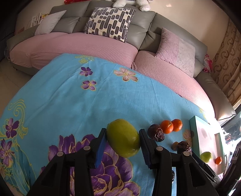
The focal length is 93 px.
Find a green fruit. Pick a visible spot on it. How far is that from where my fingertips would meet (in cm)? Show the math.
Where the fingertips would meet: pixel (122, 130), depth ≈ 13.1 cm
Green fruit: pixel (123, 138), depth ≈ 9.6 cm
Ahead = object depth - fingertip depth = 9.6 - 13.1 = -3.5 cm
Right of the fingertips ≈ 0.2 cm
Down from the fingertips ≈ 0.0 cm
Total distance = √(ahead² + right² + down²) = √((-3.5)² + 0.2² + 0.0²) = 3.5 cm
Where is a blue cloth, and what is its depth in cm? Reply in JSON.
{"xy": [68, 102], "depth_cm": 17.9}
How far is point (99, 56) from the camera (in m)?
0.379
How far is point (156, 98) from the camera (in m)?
0.284
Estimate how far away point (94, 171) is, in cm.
11.9
